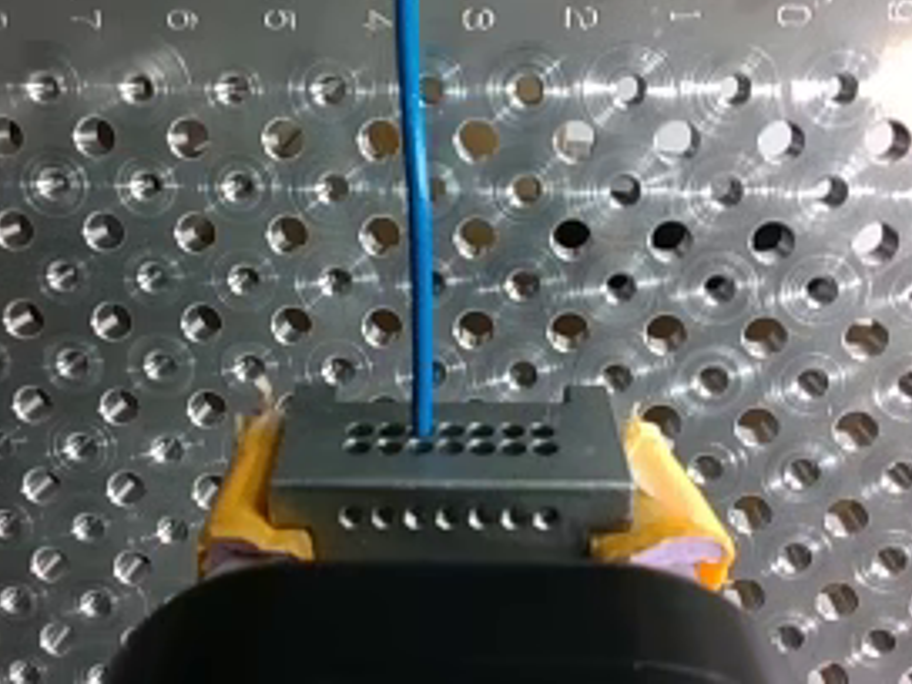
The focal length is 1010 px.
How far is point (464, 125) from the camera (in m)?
0.205
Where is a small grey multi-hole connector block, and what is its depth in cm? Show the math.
Location: (504, 491)
Edge pixels: (273, 474), (628, 474)
Size in pixels = 628 − 273 = 355 px
Real size ≈ 3.9 cm
Depth = focal length × real size ÷ size in pixels = 1010 × 3.9 ÷ 355 = 11.1 cm
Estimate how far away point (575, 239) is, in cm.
21.1
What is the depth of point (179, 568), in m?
0.238
